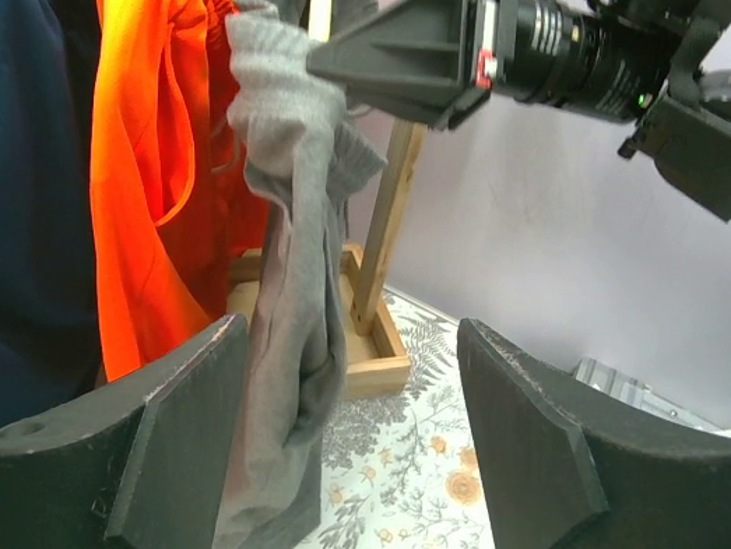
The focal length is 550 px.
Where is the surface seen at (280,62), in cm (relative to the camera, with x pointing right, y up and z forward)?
(-4.5, 11.1, 28.3)

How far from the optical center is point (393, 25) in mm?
291

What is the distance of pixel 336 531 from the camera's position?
546 millimetres

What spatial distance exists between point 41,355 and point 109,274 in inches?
5.99

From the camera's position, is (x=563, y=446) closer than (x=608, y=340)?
Yes

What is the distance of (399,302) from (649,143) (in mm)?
536

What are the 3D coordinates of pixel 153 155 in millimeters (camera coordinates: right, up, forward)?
(-133, 74, 338)

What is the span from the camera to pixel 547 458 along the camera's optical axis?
0.269ft

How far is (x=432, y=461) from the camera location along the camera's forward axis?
625mm

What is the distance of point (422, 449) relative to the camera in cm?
63.4

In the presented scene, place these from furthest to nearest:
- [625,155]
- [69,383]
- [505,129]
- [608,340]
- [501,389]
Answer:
[608,340] → [505,129] → [69,383] → [625,155] → [501,389]

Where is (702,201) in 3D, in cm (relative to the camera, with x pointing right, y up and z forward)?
(19.3, 4.2, 31.4)

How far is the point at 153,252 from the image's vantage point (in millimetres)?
349

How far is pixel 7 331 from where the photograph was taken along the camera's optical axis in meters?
0.385

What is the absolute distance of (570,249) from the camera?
705mm

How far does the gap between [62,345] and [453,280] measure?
1.753ft

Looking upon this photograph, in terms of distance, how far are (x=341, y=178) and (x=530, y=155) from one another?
0.414m

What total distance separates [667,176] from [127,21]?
0.316 m

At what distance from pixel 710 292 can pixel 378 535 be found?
1.554 ft

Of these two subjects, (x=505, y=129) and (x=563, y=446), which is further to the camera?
(x=505, y=129)

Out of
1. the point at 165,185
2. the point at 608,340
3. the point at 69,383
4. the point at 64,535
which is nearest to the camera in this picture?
the point at 64,535

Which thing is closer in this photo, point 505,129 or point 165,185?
point 165,185

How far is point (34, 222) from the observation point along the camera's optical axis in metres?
0.362
